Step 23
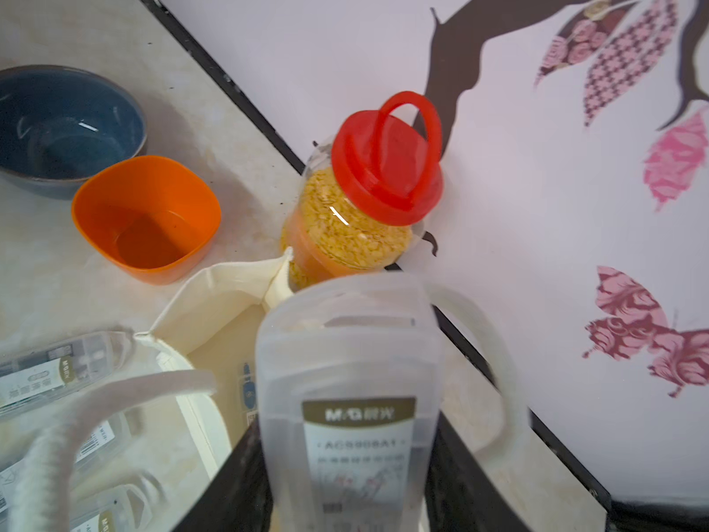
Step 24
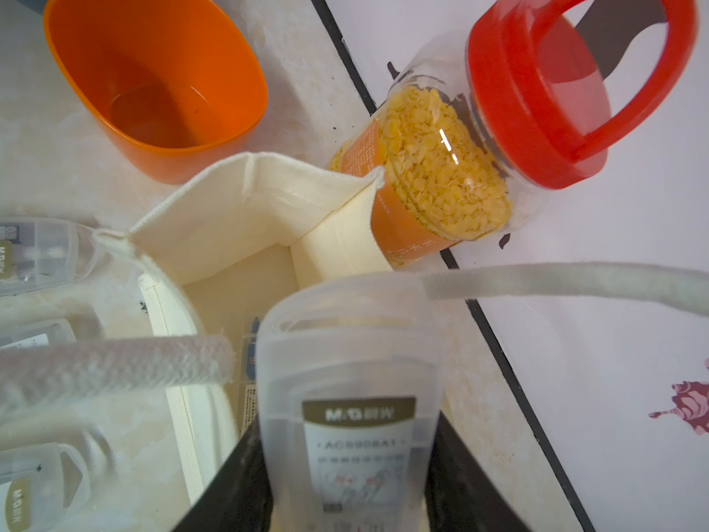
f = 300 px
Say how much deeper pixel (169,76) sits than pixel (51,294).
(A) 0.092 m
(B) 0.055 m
(B)
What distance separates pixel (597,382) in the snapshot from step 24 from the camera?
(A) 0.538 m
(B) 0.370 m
(B)
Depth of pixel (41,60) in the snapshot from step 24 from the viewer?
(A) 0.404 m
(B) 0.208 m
(B)
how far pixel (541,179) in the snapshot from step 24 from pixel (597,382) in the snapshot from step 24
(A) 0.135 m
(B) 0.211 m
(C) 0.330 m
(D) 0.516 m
(C)
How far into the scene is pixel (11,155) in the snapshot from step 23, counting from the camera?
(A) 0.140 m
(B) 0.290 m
(B)
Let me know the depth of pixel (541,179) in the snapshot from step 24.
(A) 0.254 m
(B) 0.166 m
(B)
